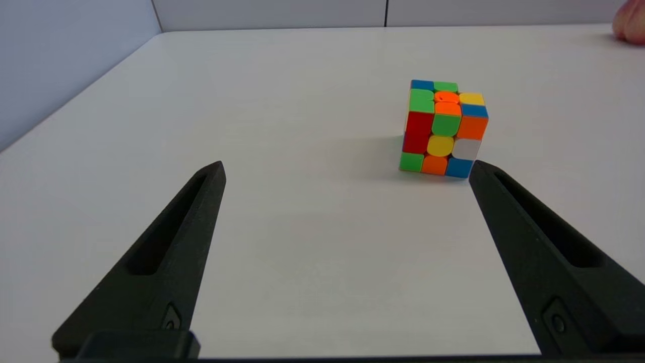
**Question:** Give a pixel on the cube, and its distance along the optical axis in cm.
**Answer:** column 443, row 128, 23.5 cm

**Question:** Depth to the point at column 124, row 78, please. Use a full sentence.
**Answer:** The estimated depth of the point at column 124, row 78 from the camera is 43.4 cm.

